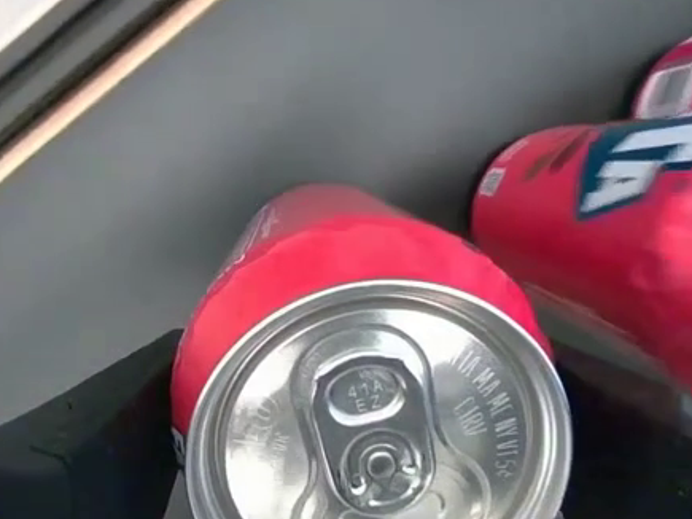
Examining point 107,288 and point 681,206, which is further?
point 107,288

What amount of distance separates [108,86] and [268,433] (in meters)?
0.159

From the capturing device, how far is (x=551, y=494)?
0.069 meters

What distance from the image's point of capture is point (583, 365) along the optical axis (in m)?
0.091

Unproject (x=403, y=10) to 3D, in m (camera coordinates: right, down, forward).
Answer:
(0.020, -0.090, 0.188)

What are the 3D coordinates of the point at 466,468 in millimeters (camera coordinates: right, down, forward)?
(16, 28, 68)

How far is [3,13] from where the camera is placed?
0.536 feet

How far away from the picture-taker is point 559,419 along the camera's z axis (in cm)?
6.9

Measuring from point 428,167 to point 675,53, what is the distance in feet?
0.311

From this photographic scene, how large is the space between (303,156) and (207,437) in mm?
143

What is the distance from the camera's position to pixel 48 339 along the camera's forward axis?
195 millimetres

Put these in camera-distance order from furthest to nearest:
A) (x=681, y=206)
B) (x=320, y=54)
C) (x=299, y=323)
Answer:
(x=320, y=54), (x=681, y=206), (x=299, y=323)

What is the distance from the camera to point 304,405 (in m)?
0.065

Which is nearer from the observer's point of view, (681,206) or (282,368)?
(282,368)

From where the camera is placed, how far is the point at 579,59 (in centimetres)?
19.8

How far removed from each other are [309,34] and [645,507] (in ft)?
0.558

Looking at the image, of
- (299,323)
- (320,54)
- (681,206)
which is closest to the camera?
(299,323)

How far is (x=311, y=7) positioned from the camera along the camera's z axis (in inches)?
7.23

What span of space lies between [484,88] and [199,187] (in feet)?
0.369

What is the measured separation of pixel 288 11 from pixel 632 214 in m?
0.134

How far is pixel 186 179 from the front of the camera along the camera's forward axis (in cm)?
19.0

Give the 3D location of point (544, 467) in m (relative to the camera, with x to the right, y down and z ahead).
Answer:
(0.026, 0.027, 0.069)

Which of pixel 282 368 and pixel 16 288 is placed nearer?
pixel 282 368
